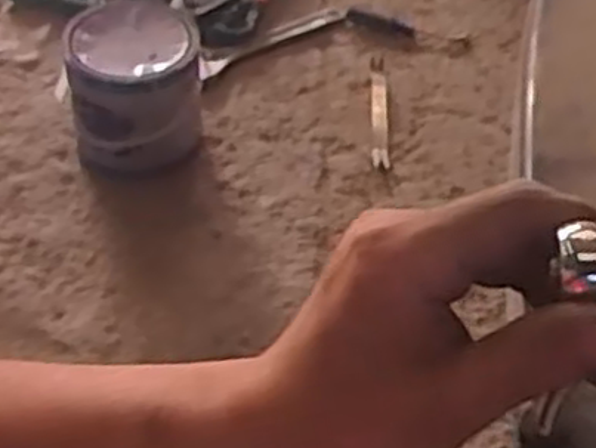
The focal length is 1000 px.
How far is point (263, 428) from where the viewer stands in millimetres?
306

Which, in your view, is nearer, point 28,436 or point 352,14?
point 28,436

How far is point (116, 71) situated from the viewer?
3.614 feet

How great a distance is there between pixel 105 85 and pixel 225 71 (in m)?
0.292

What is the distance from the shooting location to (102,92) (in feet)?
3.637

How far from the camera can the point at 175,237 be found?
1139 mm

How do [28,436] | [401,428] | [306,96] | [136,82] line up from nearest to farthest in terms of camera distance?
[401,428] → [28,436] → [136,82] → [306,96]

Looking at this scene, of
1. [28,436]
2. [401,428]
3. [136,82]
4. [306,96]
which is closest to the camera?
[401,428]

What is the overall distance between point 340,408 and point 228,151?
98.2 centimetres

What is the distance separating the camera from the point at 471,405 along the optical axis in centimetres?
28.4

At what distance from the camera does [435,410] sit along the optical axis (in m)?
0.286

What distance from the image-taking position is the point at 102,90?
1107 mm

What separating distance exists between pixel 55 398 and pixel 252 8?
1158 millimetres

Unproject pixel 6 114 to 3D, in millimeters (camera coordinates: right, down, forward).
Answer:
(-370, -140, 1269)

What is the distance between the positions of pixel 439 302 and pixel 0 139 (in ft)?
3.395

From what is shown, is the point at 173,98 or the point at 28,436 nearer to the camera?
the point at 28,436

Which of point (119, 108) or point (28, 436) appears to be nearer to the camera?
point (28, 436)

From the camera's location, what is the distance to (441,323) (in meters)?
0.289

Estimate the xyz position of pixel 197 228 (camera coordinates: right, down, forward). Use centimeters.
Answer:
(-11.5, 0.5, 114.6)

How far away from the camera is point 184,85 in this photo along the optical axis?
1138 millimetres

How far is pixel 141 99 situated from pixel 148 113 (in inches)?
0.76

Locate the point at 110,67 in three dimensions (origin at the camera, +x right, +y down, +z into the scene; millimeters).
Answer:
(-209, -175, 1106)

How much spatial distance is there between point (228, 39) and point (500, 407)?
1.179 metres
